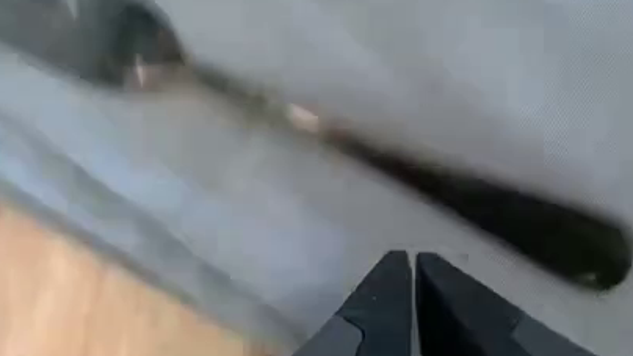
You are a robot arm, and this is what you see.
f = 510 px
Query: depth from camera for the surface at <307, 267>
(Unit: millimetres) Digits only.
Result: 117
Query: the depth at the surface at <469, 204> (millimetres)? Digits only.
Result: 113
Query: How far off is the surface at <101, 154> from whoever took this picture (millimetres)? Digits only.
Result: 127
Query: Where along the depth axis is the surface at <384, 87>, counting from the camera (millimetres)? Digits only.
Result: 120
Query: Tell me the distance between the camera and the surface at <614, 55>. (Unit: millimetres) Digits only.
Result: 114
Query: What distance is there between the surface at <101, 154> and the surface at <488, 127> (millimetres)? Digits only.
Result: 92
